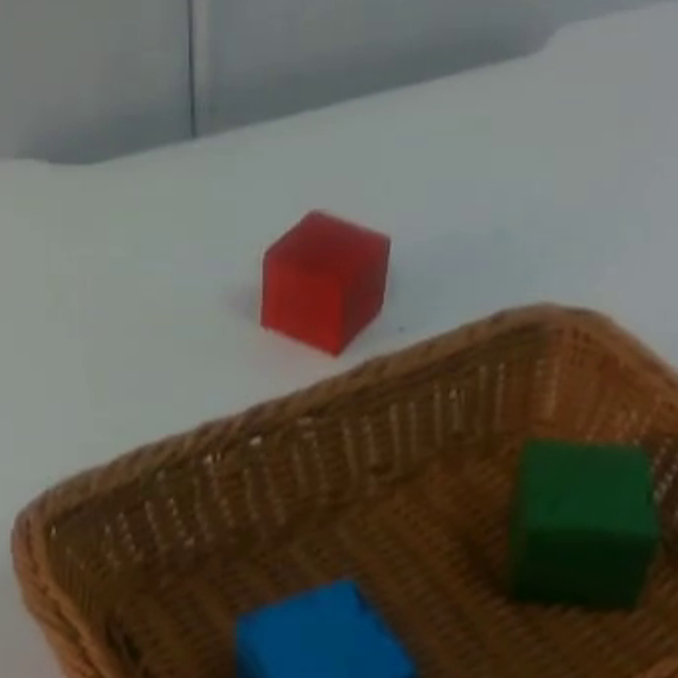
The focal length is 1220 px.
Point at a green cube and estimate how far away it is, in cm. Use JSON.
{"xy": [585, 521], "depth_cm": 47.3}
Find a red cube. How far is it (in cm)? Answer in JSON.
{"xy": [325, 269], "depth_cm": 61.5}
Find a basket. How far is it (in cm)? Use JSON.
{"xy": [368, 478], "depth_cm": 55.0}
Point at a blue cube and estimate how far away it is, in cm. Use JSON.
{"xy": [321, 663], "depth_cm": 43.1}
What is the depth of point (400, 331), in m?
0.66
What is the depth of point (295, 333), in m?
0.65
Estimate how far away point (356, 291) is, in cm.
62.7
